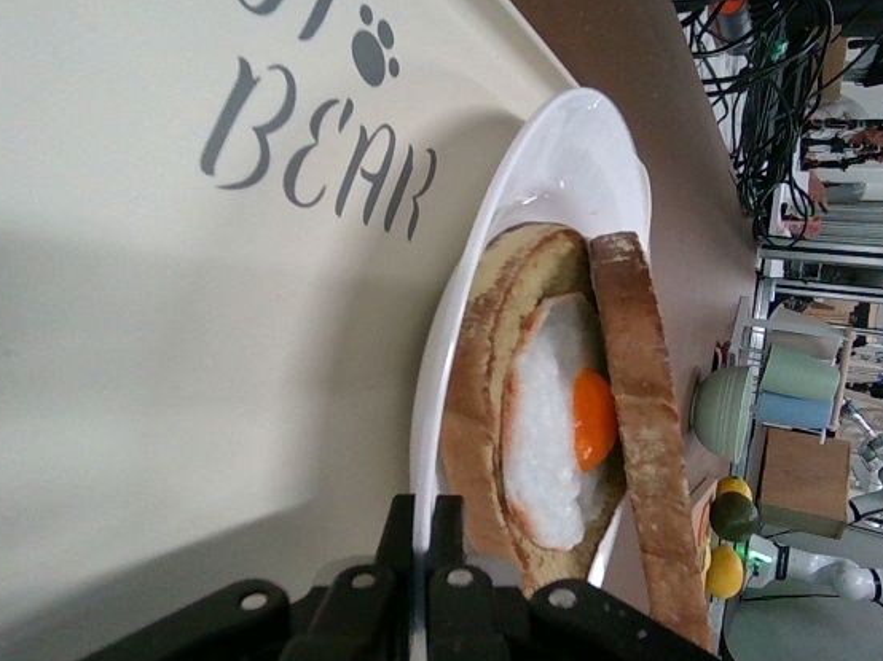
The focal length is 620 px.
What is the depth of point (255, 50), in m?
0.130
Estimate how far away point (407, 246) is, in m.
0.187
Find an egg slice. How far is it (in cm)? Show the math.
Location: (558, 411)
Opposite edges: (559, 297), (559, 548)
Size in the image = 548 − 297 = 251 px
Real size ≈ 8.2 cm
Depth = focal length × real size ÷ size in the image = 620 × 8.2 ÷ 251 = 20.3 cm
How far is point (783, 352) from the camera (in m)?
1.007
